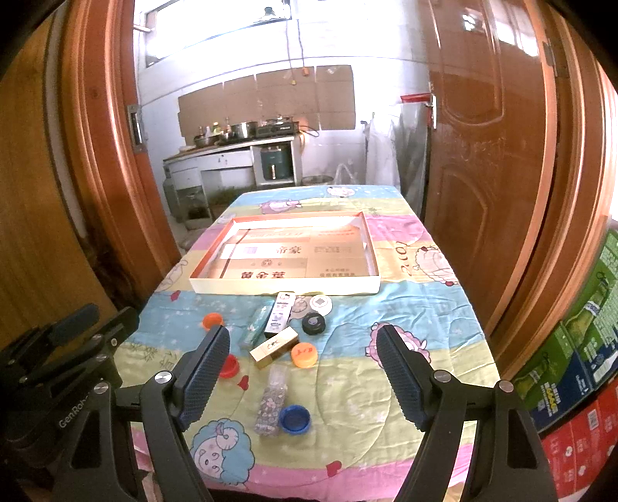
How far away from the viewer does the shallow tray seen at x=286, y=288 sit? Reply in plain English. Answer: The shallow tray seen at x=286, y=288 has a depth from the camera of 346 millimetres.
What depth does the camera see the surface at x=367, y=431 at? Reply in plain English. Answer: From the viewpoint of this photo, the surface at x=367, y=431 is 182 millimetres away.
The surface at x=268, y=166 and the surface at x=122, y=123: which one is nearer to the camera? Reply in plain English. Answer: When the surface at x=268, y=166 and the surface at x=122, y=123 are compared by distance to the camera, the closer is the surface at x=122, y=123.
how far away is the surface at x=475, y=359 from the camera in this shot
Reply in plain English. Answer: The estimated depth of the surface at x=475, y=359 from the camera is 221 millimetres.
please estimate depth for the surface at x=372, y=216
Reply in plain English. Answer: The camera sees the surface at x=372, y=216 at a depth of 556 millimetres.
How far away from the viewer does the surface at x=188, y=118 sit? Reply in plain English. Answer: Along the camera's viewing axis, the surface at x=188, y=118 is 1949 millimetres out.
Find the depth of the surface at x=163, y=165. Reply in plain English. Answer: The scene depth at the surface at x=163, y=165 is 2257 millimetres.
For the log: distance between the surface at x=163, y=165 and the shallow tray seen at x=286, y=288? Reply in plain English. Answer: The Euclidean distance from the surface at x=163, y=165 to the shallow tray seen at x=286, y=288 measures 2776 millimetres.
